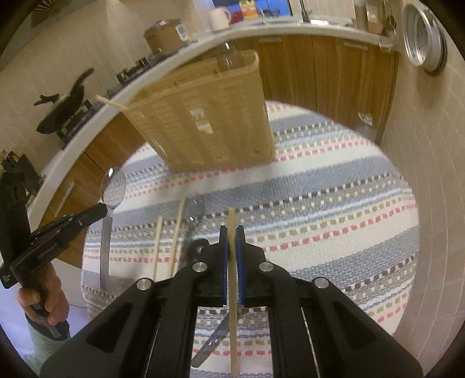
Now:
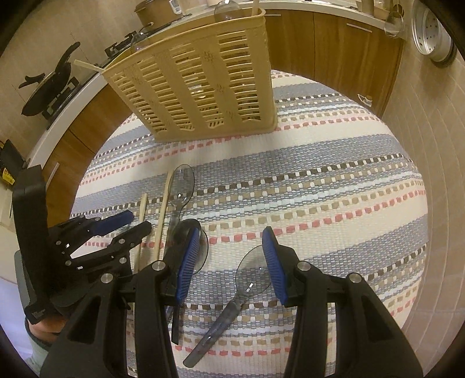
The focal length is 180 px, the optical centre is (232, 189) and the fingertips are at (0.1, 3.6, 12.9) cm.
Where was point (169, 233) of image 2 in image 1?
[182, 250]
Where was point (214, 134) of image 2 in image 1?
[220, 166]
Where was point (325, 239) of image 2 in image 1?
[314, 253]
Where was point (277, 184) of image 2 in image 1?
[273, 208]
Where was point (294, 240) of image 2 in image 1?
[287, 255]
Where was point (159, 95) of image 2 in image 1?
[172, 132]
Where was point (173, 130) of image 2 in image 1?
[185, 162]
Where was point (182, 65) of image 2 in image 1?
[191, 108]
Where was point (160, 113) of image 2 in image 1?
[173, 148]
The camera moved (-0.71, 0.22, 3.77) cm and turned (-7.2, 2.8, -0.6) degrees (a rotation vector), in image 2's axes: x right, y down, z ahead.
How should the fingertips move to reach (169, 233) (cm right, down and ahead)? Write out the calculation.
Same point in image 1: (182, 250)
Lens distortion: small
Corrected for the turn = (182, 250) rotated by (7.2, -2.8, 0.6) degrees = (174, 226)
Shift in y = 226 - 233 = -7 px, too small to triangulate
Estimated depth ≈ 19.0 cm
Right of the camera ≈ -7.1 cm
Down from the camera ≈ 5.0 cm
From the fingertips = (right, down, depth) - fingertips = (-7.1, 5.0, 19.0) - (0.1, 3.6, 12.9) = (-7.2, 1.4, 6.1) cm
Would the fingertips close on that exact spot? no
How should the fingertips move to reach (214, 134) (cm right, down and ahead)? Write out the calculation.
Same point in image 1: (220, 166)
Lens distortion: small
Corrected for the turn = (220, 166) rotated by (7.2, -2.8, 0.6) degrees = (211, 142)
Shift in y = 142 - 134 = 8 px, too small to triangulate
Estimated depth ≈ 22.6 cm
Right of the camera ≈ -2.4 cm
Down from the camera ≈ -7.2 cm
From the fingertips = (right, down, depth) - fingertips = (-2.4, -7.2, 22.6) - (0.1, 3.6, 12.9) = (-2.5, -10.8, 9.7) cm
Would the fingertips close on that exact spot? no
